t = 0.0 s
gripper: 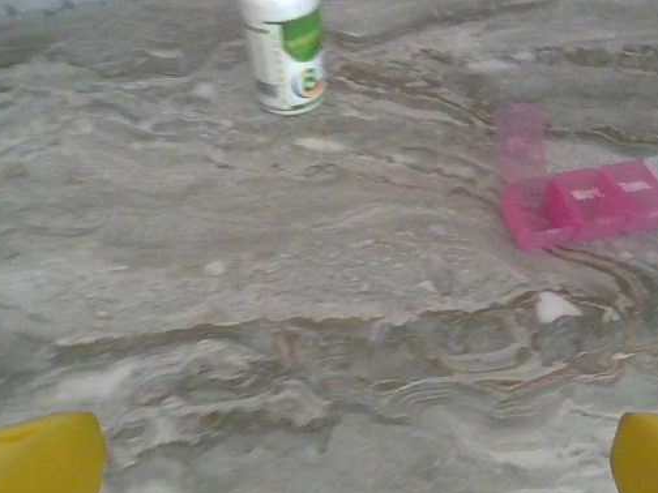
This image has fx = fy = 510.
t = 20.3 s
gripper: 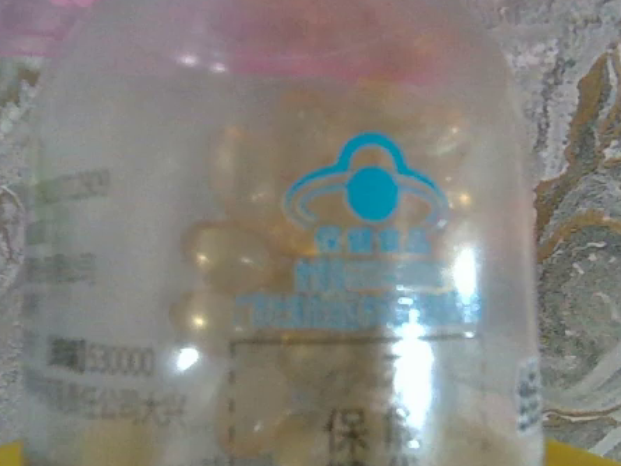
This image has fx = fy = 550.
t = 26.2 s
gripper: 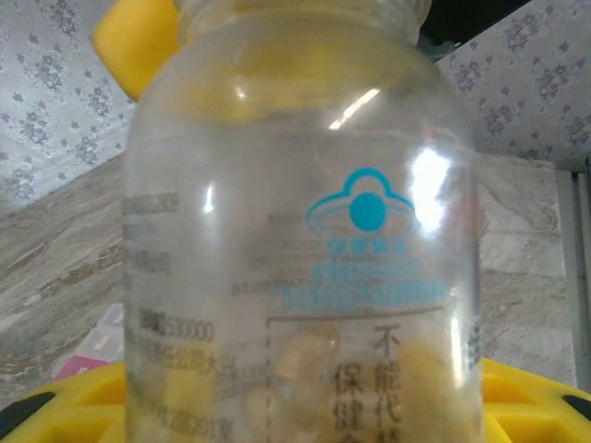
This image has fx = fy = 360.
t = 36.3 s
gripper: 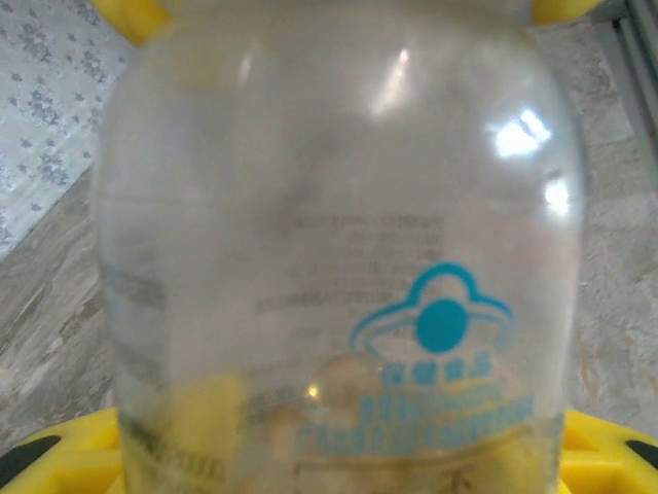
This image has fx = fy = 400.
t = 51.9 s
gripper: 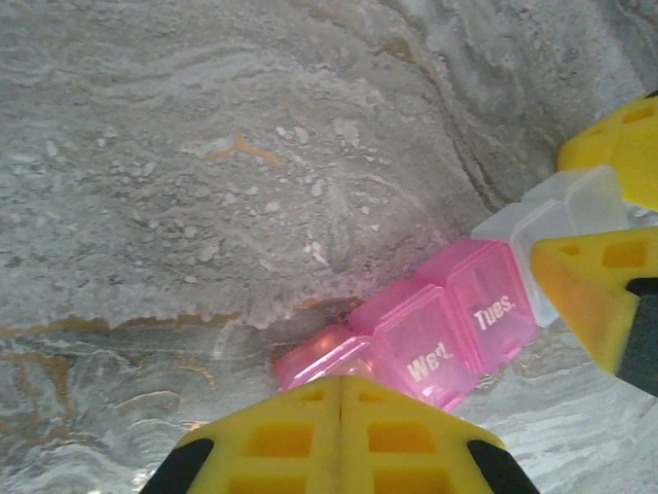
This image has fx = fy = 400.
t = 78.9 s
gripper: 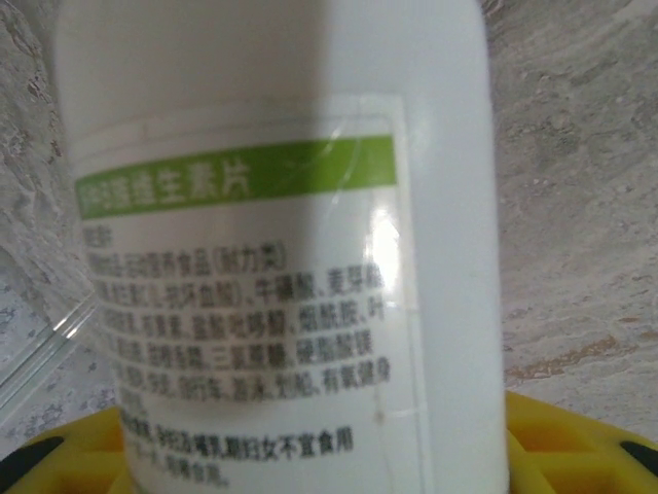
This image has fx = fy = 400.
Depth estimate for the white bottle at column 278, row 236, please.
4.4 centimeters

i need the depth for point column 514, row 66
9.0 centimeters

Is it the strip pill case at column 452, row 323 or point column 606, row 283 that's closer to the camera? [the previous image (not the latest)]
Point column 606, row 283

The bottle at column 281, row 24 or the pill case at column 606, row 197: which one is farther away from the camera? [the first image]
The bottle

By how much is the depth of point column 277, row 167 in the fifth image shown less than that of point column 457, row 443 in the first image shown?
9.4 centimeters

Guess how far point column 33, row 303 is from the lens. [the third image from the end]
43.9 centimeters

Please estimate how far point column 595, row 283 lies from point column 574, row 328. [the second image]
0.9 centimeters

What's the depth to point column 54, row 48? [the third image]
54.2 centimeters

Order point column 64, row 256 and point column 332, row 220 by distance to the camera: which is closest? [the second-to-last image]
Point column 64, row 256

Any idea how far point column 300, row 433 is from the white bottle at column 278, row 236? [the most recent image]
2.2 centimeters

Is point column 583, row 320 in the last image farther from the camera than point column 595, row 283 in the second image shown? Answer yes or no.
Yes

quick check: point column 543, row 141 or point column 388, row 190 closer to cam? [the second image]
Point column 388, row 190

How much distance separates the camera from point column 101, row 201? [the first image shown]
32.2 centimeters

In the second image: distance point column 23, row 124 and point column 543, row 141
12.3 centimeters

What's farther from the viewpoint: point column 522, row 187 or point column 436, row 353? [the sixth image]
Point column 522, row 187

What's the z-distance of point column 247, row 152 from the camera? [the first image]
34.4 centimeters

